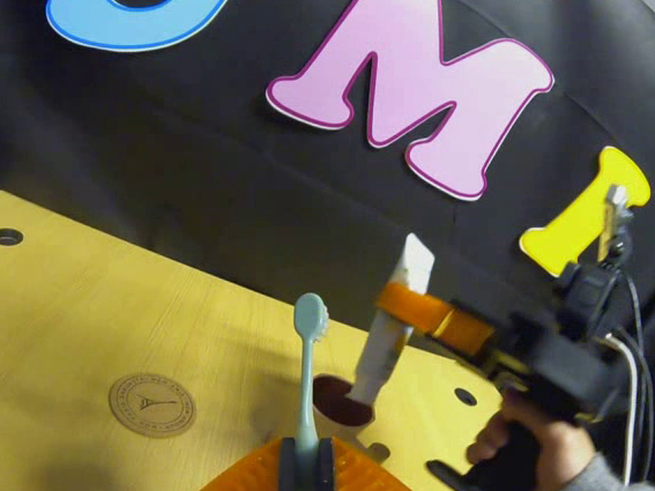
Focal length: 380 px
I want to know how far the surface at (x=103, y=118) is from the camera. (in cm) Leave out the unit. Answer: 44
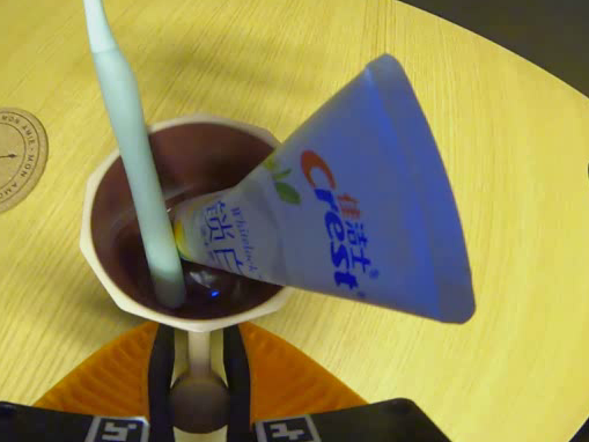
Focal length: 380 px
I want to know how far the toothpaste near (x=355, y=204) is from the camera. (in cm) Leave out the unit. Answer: 6
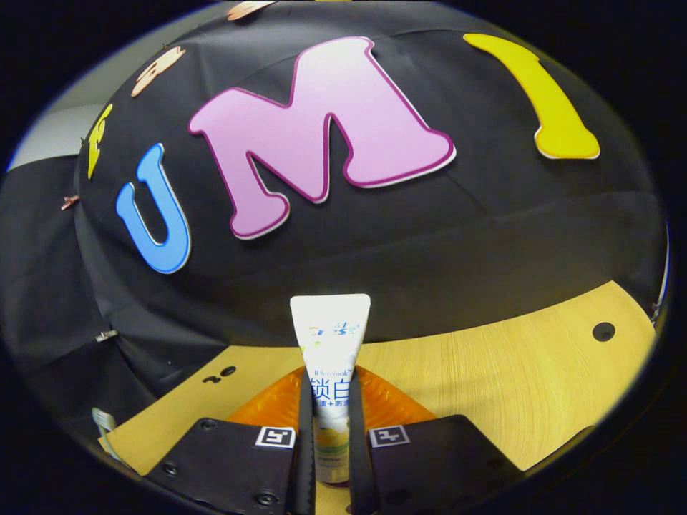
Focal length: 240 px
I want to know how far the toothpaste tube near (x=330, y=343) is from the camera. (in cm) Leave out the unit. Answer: 12
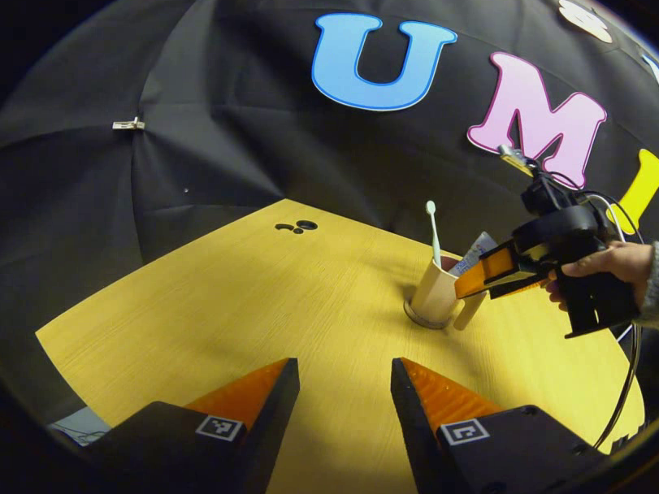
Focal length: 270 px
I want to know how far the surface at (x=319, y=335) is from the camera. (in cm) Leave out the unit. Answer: 33
